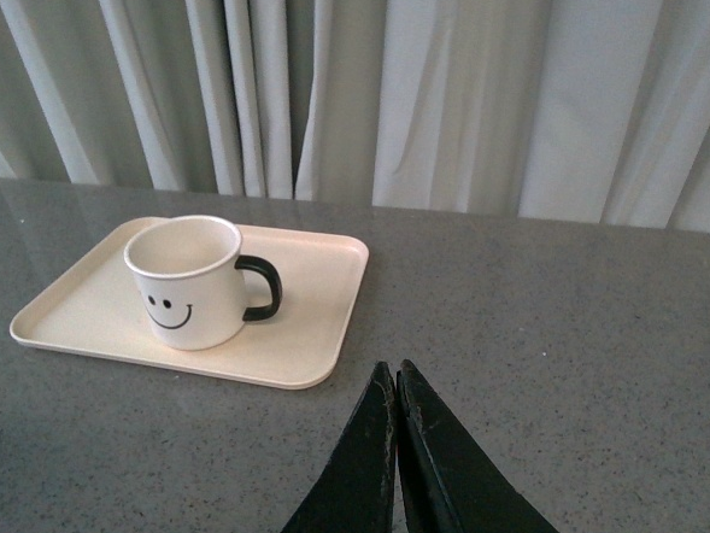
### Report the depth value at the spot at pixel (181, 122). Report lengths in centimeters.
64.6

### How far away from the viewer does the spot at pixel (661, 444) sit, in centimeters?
33.5

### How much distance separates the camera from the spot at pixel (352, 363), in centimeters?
40.5

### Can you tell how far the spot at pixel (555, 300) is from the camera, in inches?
18.7

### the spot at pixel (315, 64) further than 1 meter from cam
no

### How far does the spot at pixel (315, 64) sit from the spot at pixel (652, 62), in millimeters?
340

